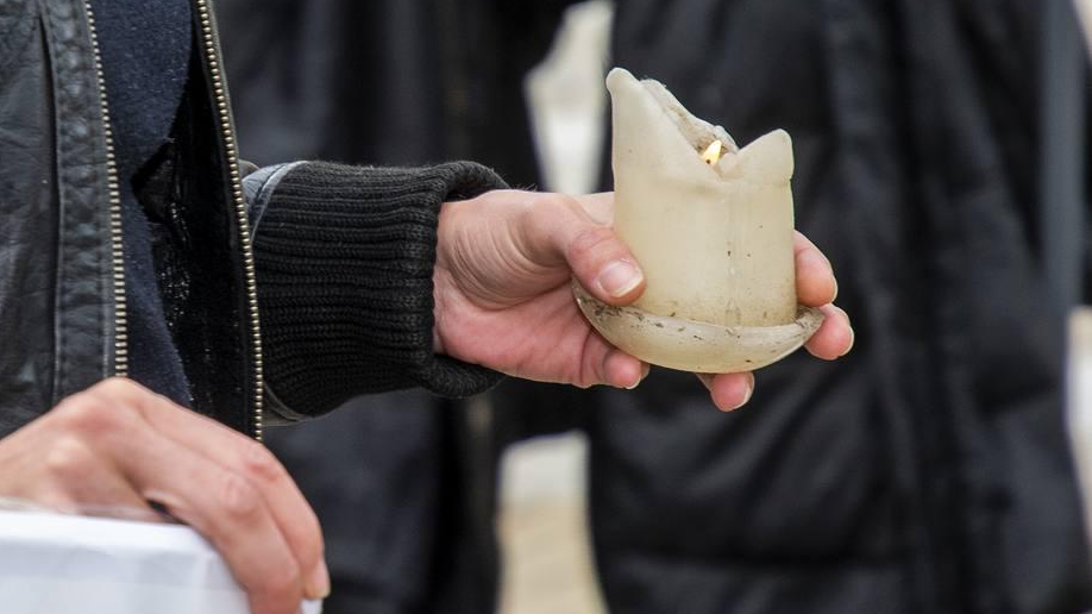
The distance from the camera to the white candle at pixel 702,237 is 1.28 m.
